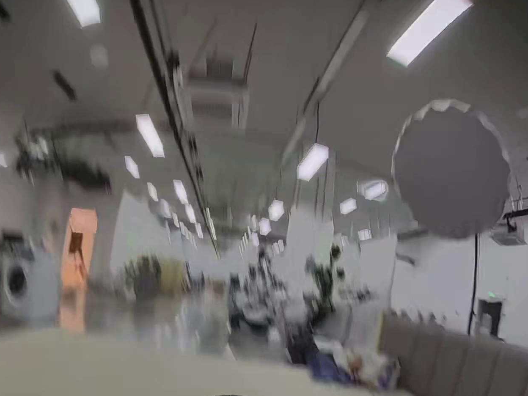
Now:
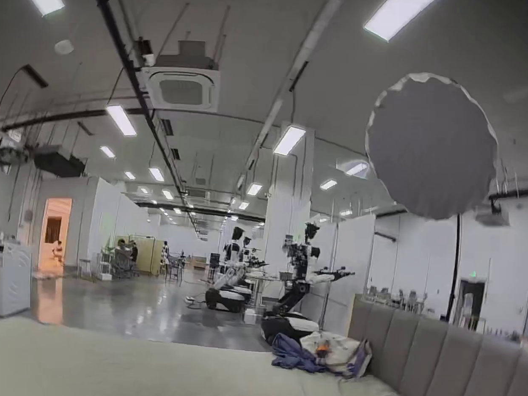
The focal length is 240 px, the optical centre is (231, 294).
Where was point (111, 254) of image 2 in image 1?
[134, 271]
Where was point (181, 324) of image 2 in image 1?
[205, 344]
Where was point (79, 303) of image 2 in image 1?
[103, 319]
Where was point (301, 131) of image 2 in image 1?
[324, 153]
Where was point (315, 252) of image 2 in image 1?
[340, 272]
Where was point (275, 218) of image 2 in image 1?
[296, 239]
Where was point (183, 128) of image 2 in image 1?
[207, 147]
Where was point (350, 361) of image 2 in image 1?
[381, 375]
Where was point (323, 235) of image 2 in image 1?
[346, 255]
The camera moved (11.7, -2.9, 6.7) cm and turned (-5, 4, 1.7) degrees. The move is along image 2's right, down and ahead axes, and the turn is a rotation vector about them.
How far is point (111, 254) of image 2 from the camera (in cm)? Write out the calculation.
Match in image 1: (134, 271)
Lens distortion: too large to triangulate
Depth ~ 626.5 cm
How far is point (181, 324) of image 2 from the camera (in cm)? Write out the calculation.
Match in image 1: (205, 344)
Lens distortion: small
Without the rotation = (205, 344) rotated by (5, -4, -1.7) degrees = (190, 324)
Disparity in x = 190 - 181 = 9 px, too small to triangulate
Depth ~ 333.7 cm
